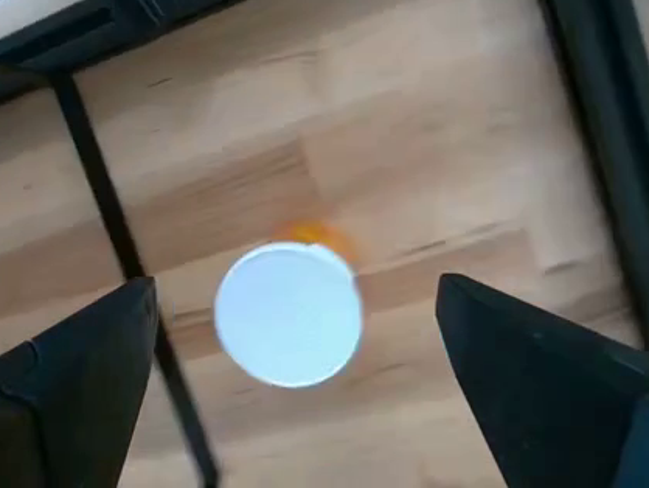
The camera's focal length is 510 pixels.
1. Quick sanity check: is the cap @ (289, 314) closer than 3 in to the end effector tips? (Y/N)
Y
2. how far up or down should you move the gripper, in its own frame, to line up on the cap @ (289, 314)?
1.1 in down
